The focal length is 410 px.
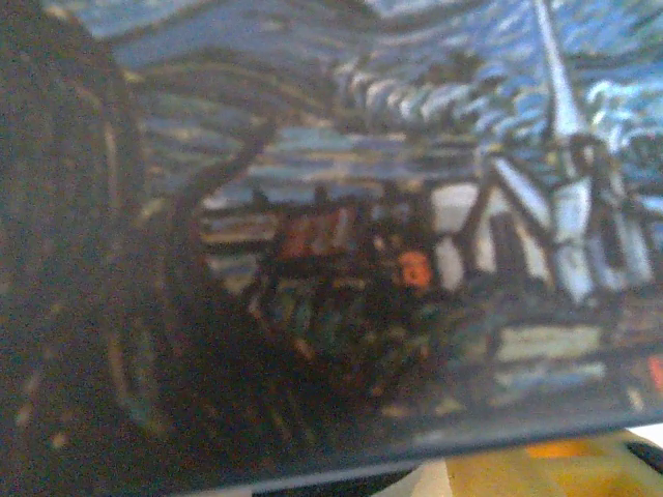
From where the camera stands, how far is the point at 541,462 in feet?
0.194

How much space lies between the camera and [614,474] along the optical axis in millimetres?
58

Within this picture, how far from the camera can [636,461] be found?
0.059 metres
